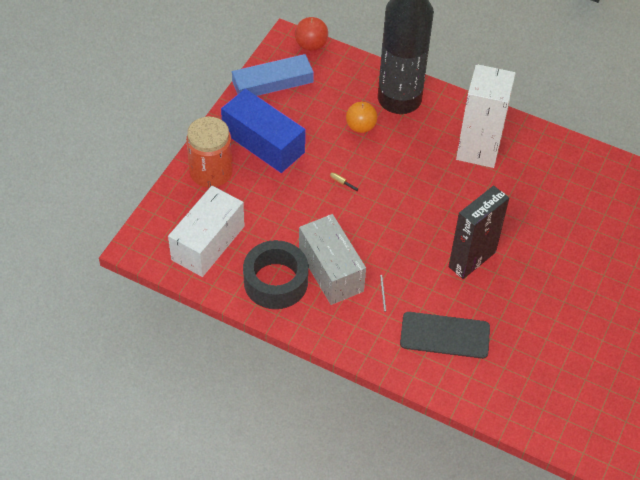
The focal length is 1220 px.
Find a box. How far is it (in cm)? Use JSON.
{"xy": [485, 115], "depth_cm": 218.8}
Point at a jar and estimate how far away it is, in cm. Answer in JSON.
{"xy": [209, 152], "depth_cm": 217.2}
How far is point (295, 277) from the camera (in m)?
2.087
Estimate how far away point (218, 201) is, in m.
2.144
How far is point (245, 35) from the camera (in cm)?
375.9
